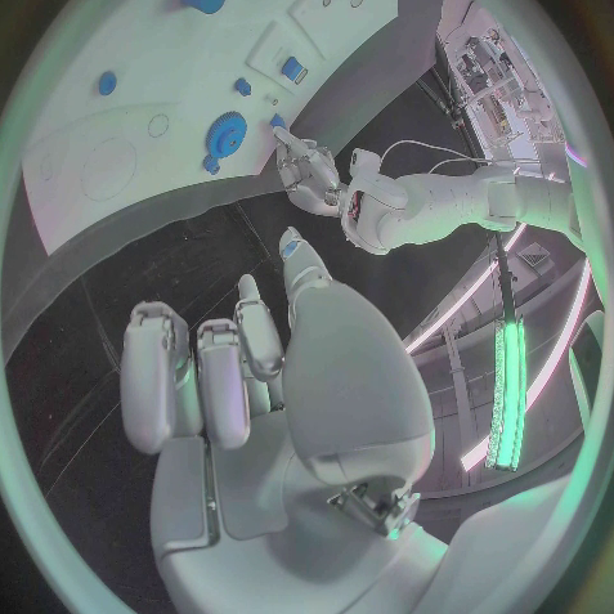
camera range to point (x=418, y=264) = 0.982 m.
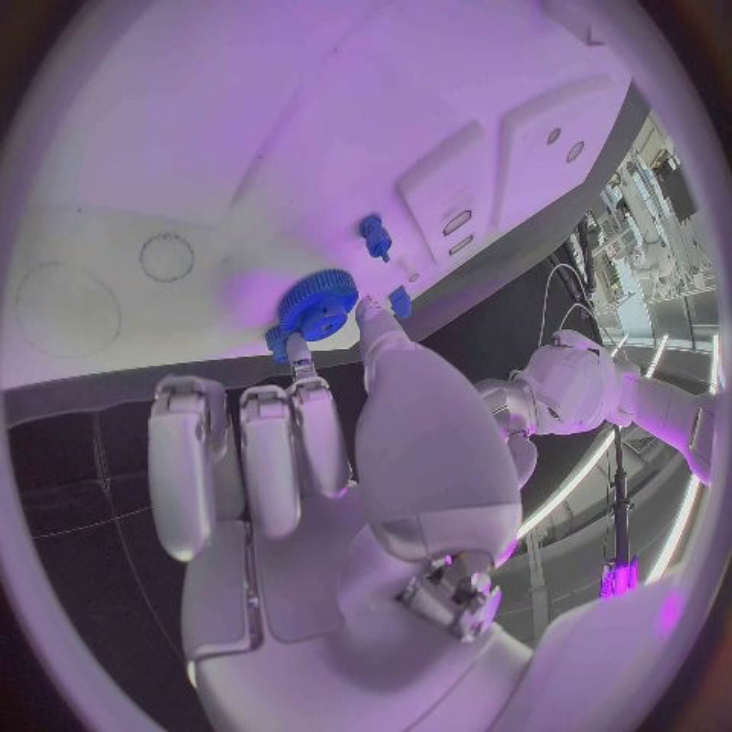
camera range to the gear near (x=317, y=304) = 0.132 m.
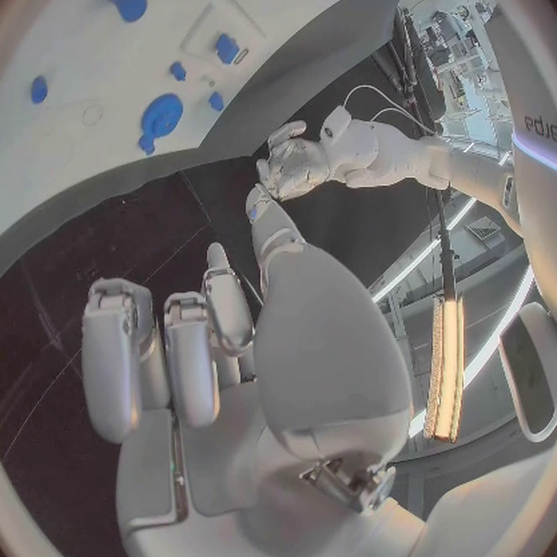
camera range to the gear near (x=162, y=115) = 0.163 m.
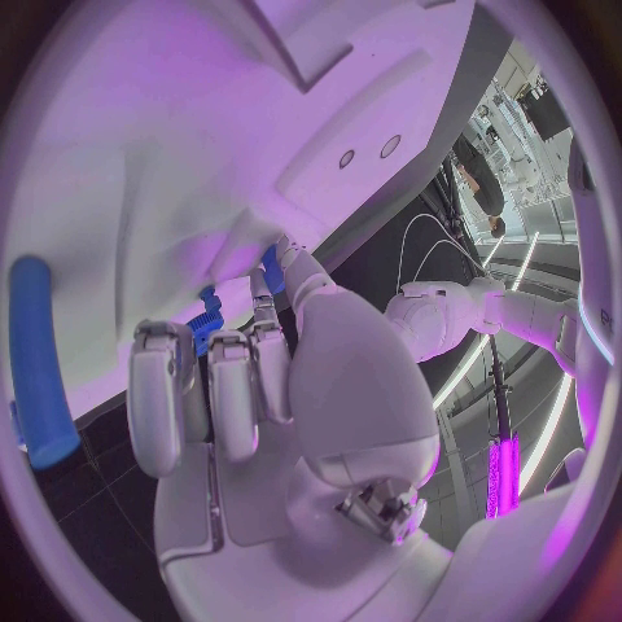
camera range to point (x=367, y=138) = 0.088 m.
